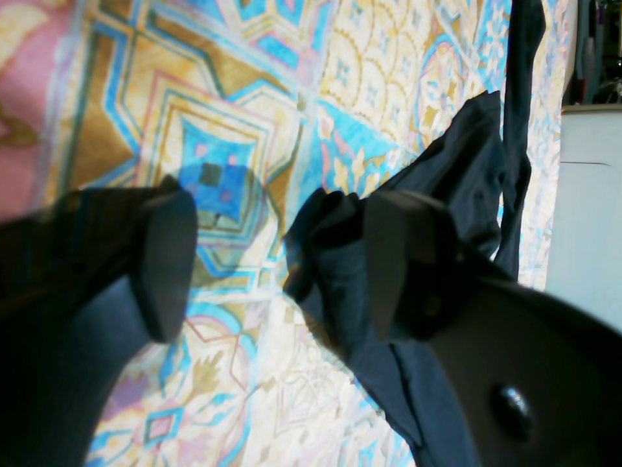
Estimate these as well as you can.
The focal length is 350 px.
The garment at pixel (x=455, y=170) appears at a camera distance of 0.289 m.
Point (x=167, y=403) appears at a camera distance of 0.119 m.
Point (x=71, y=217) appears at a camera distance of 0.088 m.
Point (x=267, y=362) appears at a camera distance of 0.157 m.
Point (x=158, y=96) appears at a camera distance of 0.102 m.
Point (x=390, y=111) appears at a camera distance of 0.209 m.
